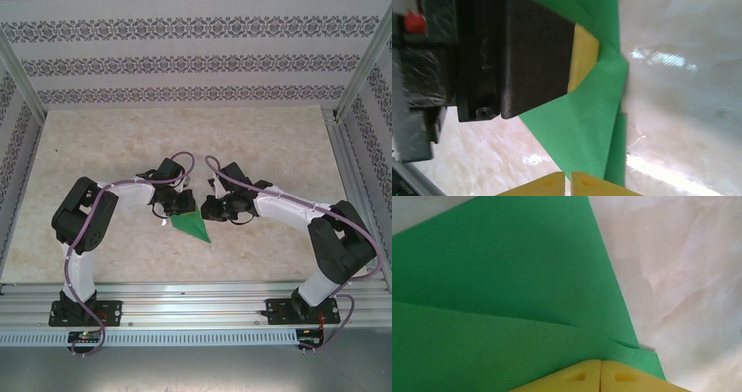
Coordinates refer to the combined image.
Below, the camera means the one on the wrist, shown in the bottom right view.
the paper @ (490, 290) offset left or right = left by 24mm
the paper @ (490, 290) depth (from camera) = 69mm
